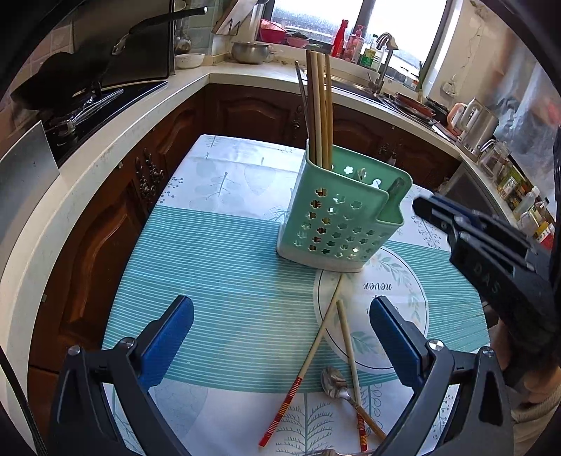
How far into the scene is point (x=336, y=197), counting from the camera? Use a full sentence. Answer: Relative to the camera, point (x=336, y=197) sits at a depth of 20.5 centimetres.
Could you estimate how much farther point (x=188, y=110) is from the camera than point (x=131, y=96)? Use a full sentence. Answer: The extra depth of point (x=188, y=110) over point (x=131, y=96) is 19.1 centimetres.
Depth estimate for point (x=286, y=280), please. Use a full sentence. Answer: The estimated depth of point (x=286, y=280) from the camera is 27.6 centimetres.
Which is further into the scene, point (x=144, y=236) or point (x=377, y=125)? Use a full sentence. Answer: Between point (x=144, y=236) and point (x=377, y=125), the one lying at greater depth is point (x=377, y=125).
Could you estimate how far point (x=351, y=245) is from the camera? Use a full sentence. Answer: Point (x=351, y=245) has a depth from the camera of 25.4 centimetres.
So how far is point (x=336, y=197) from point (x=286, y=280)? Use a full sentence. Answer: The segment joining point (x=336, y=197) and point (x=286, y=280) has a length of 12.7 centimetres.
